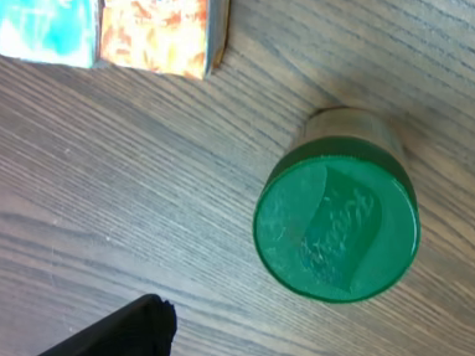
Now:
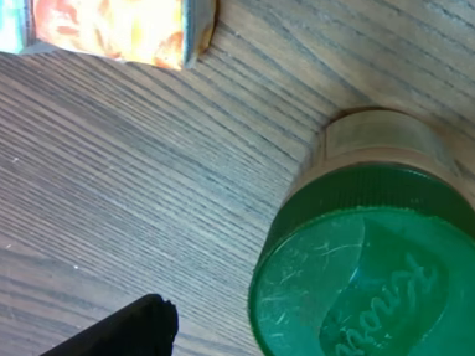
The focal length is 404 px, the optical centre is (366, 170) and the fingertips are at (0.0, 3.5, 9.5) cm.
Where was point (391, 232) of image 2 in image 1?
[343, 174]
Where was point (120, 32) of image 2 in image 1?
[160, 53]
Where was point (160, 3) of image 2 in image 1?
[190, 32]
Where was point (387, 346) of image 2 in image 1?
[344, 256]
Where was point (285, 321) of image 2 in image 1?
[277, 239]
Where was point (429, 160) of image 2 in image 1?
[373, 136]
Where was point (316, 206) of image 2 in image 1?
[296, 159]
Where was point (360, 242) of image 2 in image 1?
[324, 181]
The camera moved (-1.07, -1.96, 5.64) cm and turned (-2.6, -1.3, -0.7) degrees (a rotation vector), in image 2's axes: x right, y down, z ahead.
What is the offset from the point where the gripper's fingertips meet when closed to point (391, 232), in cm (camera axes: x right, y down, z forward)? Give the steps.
Match in image 1: (343, 174)
Lens distortion: small
Without the rotation = (343, 174) rotated by (2.6, 1.3, 0.7) degrees = (352, 155)
Shift in y = 155 - 232 = -77 px
Pixels from centre = 155 - 170 = -15 px
Depth = (focal length * move down - pixels from centre * move ahead) / shift = (404 * (-1.96) - (-15) * 5.64) / (-77) = (-791.84 - (-84.6)) / (-77) = -707.24 / (-77) = 9.2 cm
Right of the camera = (x - centre x) * depth / focal length = (391 - 366) * 9.2 / 404 = 0.6 cm
Down from the camera = (y - centre y) * depth / focal length = (232 - 170) * 9.2 / 404 = 1.4 cm
From the fingertips = (right, down, depth) - fingertips = (0.6, 1.4, 9.2) - (0.0, 3.5, 9.5) = (0.6, -2.1, -0.3) cm
Between the fingers? no
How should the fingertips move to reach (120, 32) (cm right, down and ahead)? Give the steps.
Match in image 1: (160, 53)
Lens distortion: small
Without the rotation = (160, 53) rotated by (2.6, 1.3, 0.7) degrees = (170, 32)
Shift in x = 170 - 120 = 50 px
Pixels from centre = 170 - 366 = -196 px
Depth = (focal length * move right - pixels from centre * move ahead) / shift = (404 * (-1.07) - (-196) * 5.64) / 50 = (-432.28 - (-1105.44)) / 50 = 673.16 / 50 = 13.5 cm
Right of the camera = (x - centre x) * depth / focal length = (120 - 366) * 13.5 / 404 = -8.2 cm
Down from the camera = (y - centre y) * depth / focal length = (32 - 170) * 13.5 / 404 = -4.6 cm
From the fingertips = (right, down, depth) - fingertips = (-8.2, -4.6, 13.5) - (0.0, 3.5, 9.5) = (-8.2, -8.1, 4.0) cm
Between the fingers? no
